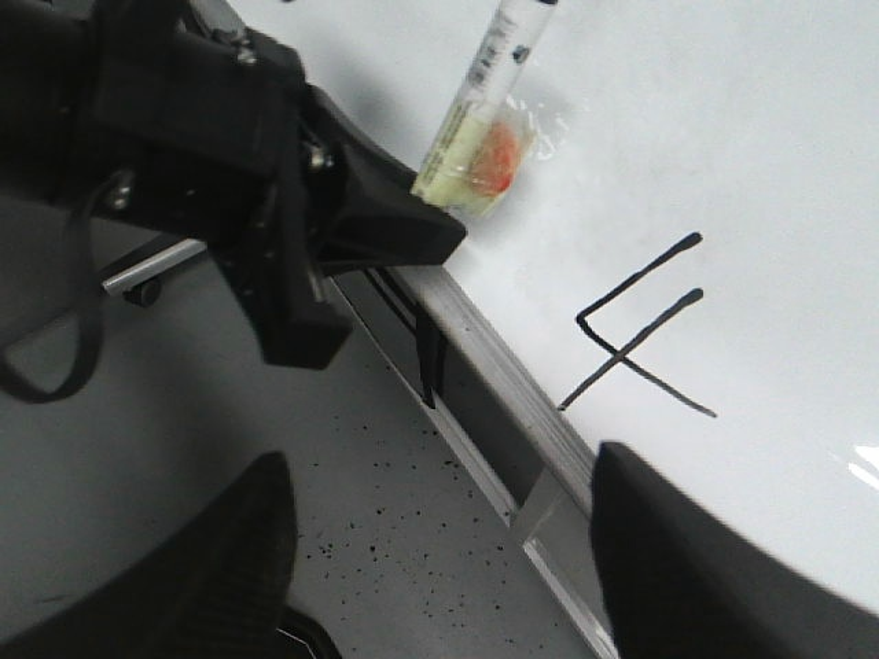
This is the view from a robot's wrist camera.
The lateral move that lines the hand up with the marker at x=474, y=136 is 12mm to the right.
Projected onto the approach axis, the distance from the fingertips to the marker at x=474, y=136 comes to 158mm.
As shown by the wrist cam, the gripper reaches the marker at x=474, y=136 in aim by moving up.
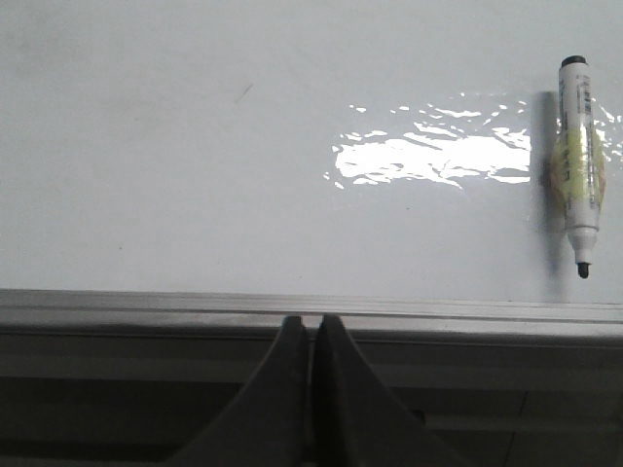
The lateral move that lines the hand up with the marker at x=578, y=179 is 144mm to the right.
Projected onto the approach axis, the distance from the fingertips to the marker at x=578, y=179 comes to 148mm.
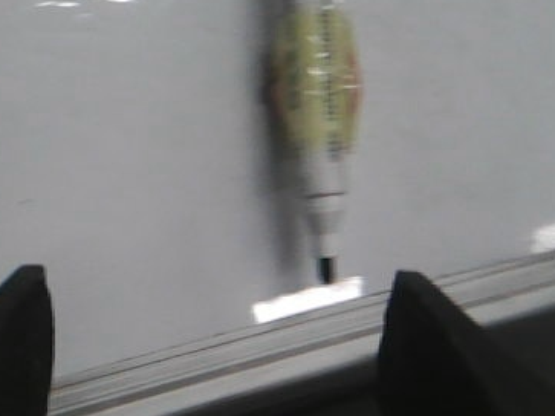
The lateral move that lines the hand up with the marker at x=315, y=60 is 31mm to the right.
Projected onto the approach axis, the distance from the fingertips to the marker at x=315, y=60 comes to 128mm.
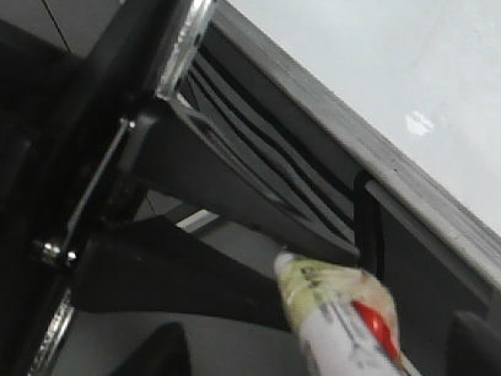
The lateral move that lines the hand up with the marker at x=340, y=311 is 4mm to the right.
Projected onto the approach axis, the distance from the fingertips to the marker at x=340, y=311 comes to 18mm.
